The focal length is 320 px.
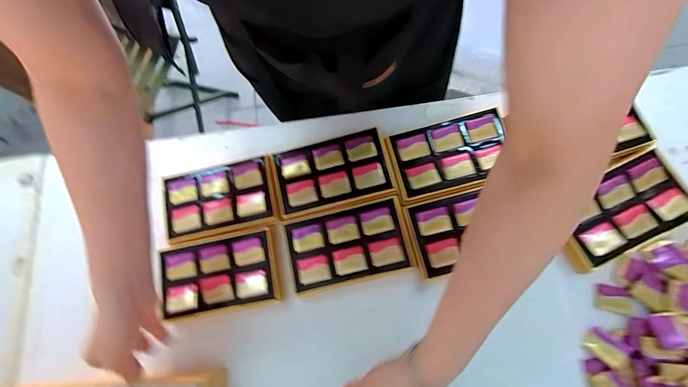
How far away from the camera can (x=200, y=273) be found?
0.440 metres

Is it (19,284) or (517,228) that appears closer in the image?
(517,228)

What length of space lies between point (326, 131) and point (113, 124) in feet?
0.954

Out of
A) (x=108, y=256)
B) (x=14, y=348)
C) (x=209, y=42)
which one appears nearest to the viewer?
(x=108, y=256)

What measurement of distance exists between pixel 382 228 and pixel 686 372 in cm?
38.5

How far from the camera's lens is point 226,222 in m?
0.456

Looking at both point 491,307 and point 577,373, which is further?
point 577,373

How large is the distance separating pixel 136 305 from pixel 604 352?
21.46 inches

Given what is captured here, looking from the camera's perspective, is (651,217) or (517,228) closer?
(517,228)

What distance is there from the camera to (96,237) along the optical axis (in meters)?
0.309

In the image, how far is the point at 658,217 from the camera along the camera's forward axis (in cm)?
40.3

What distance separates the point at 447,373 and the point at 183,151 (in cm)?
48.5

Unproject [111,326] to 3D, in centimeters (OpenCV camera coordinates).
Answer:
(-22.9, 13.1, 31.5)

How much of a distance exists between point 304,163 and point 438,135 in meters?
0.197

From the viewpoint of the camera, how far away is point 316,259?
0.428m

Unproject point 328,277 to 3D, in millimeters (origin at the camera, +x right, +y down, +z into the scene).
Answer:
(-20, 112, 425)

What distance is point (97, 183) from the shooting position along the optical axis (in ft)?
1.013

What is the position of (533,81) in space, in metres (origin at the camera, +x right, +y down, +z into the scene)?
(0.108, -0.064, 0.183)

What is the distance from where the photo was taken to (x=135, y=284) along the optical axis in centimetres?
32.5

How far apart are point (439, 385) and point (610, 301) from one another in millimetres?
294

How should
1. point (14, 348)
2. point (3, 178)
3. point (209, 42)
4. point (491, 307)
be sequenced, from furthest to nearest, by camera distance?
point (3, 178) > point (209, 42) > point (14, 348) > point (491, 307)

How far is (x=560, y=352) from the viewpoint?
1.367 ft

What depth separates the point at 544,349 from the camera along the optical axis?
17.01 inches
